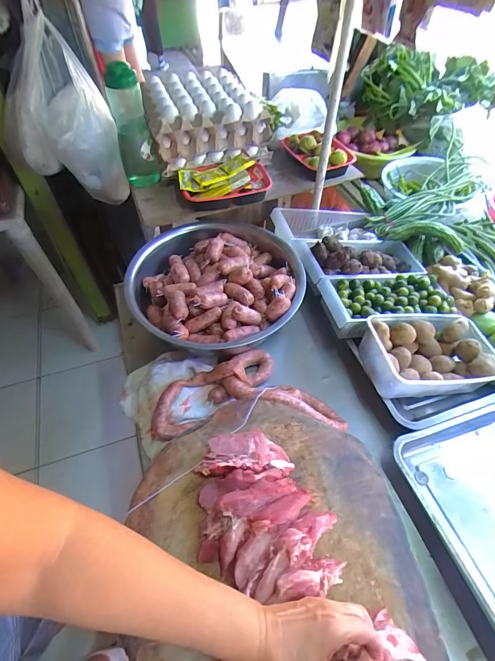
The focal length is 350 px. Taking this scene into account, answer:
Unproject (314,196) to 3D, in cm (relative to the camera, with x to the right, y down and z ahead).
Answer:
(17.2, -34.2, 89.5)

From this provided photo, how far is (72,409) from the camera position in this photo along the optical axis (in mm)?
1494

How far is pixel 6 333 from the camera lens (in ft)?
5.241

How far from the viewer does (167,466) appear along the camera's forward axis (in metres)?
0.536

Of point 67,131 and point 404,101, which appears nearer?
point 67,131

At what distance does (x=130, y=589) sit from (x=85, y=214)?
45.89 inches

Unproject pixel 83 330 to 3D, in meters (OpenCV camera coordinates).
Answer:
(-0.702, 0.001, 1.497)

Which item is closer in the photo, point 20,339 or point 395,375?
point 395,375

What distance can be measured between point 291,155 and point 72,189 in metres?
0.692

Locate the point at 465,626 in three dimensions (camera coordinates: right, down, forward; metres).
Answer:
(0.314, 0.426, 0.503)

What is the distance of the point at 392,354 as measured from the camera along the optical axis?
2.263ft

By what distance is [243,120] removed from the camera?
33.14 inches

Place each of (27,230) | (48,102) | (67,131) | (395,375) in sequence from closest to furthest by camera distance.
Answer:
(395,375) → (67,131) → (48,102) → (27,230)

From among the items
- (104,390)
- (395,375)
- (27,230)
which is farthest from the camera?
(104,390)

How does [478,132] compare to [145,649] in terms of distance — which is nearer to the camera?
[145,649]

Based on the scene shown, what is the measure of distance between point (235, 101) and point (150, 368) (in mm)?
677

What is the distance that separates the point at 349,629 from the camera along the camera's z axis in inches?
13.84

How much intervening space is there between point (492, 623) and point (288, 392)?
0.407 m

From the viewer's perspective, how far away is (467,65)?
1123 millimetres

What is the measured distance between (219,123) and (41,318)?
3.906ft

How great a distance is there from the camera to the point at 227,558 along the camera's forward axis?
1.459ft

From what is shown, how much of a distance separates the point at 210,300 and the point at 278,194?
38.9 centimetres

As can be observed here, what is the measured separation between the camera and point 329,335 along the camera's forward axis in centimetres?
77.7
